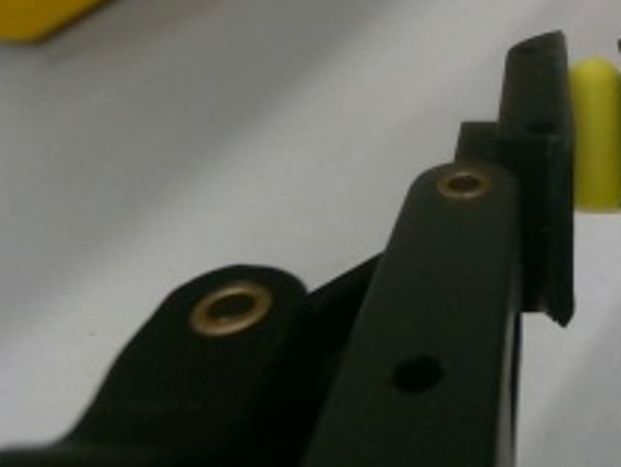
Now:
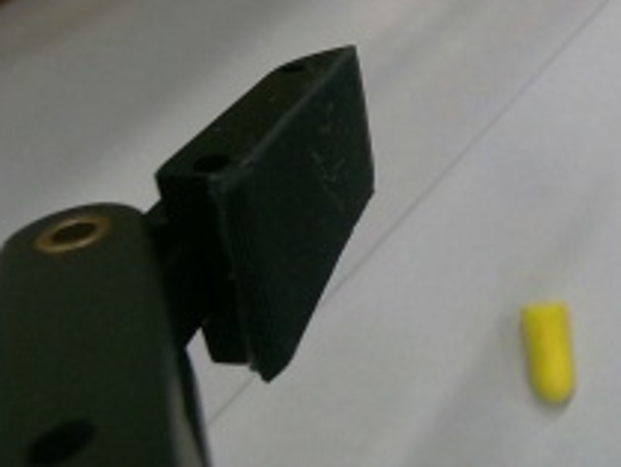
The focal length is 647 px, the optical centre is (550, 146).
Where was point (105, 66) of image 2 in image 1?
[261, 23]
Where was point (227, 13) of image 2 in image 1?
out of view
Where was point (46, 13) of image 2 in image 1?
out of view
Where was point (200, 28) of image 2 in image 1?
out of view
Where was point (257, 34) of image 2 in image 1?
out of view
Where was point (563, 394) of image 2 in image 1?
out of view
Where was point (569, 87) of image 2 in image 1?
out of view
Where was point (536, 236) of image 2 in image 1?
out of view
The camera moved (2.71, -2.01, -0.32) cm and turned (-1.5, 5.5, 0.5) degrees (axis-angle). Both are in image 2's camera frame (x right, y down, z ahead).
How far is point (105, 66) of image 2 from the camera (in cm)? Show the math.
In image 1: (261, 23)
Lens distortion: small
With the camera's turn undone = (261, 23) rotated by (1.5, -5.5, -0.5) degrees = (180, 2)
Parallax in x = 180 − 105 = 75 px
Pixels from centre = 180 − 550 = -370 px
Depth = (focal length × move right − pixels from centre × move ahead) / parallax = (647 × 2.71 − (-370) × (-0.32)) / 75 = (1753.37 − 118.4) / 75 = 1634.97 / 75 = 21.8 cm
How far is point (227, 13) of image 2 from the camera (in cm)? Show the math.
In image 1: out of view, so can't triangulate
Depth ≈ 22.3 cm
